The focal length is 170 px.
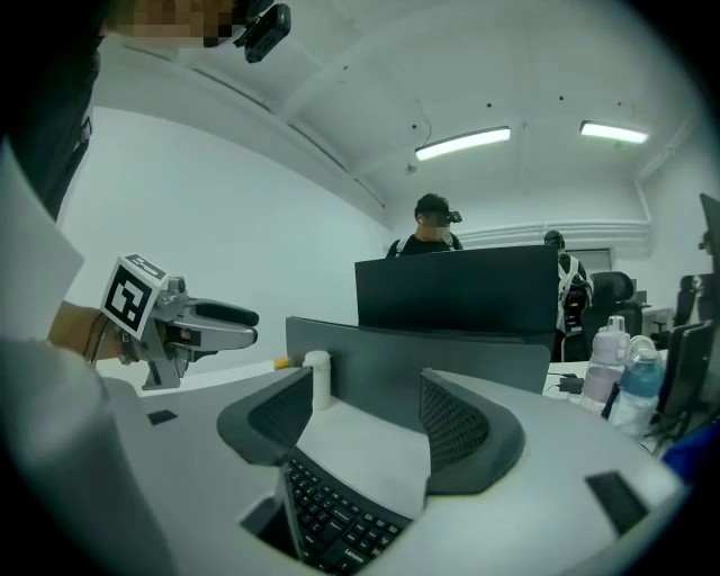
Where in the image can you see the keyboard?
[332,514]

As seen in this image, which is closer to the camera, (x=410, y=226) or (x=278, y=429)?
(x=278, y=429)

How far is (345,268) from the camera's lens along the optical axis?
2.241 m

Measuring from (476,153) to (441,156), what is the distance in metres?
0.566

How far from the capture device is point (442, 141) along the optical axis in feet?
4.965

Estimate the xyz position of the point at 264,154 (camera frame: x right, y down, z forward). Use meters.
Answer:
(-1.083, -1.473, 1.472)

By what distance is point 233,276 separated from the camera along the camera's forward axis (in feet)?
3.860

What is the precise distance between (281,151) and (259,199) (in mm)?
853

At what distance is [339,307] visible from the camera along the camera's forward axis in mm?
2051

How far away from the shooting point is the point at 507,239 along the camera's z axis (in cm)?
211.3

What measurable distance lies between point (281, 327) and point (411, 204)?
3.174 metres

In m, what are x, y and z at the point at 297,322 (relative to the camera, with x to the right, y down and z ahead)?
(-0.229, 0.134, 0.582)

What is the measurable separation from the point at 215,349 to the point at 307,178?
235.3 centimetres

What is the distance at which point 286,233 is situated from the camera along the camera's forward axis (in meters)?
1.611

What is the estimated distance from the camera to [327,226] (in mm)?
2082

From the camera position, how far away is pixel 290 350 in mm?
606

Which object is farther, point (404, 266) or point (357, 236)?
point (357, 236)

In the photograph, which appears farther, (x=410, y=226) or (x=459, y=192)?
(x=410, y=226)
